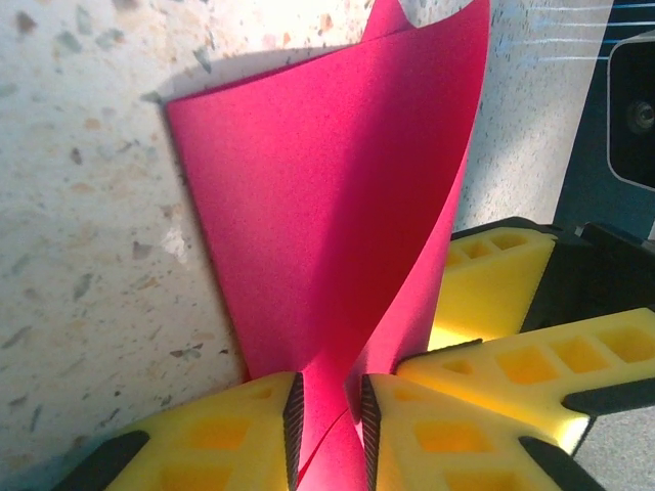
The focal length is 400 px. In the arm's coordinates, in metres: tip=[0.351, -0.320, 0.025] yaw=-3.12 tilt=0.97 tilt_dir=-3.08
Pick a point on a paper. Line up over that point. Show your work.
Paper: pixel (323, 164)
Spot straight below the gripper: (321, 385)
Offset right in the image ≈ 0.008 m
Offset up in the image ≈ 0.051 m
Image right, in the arm's axes = (cos(yaw), sin(yaw)) = (cos(-3.12), sin(-3.12)) = (-1.000, -0.022)
Image up, in the arm's axes = (-sin(yaw), cos(yaw)) = (0.022, -1.000)
Move = offset right × image right + offset up × image up = 0.008 × (-1.000, -0.022) + 0.051 × (0.022, -1.000) = (-0.007, -0.051) m
Target = tip + move = (0.351, -0.320) + (-0.007, -0.051) = (0.344, -0.371) m
Length of the move = √((-0.007)² + (-0.051)²) = 0.051 m
Already lined up (within 0.02 m)? 0.051 ≥ 0.02, so no
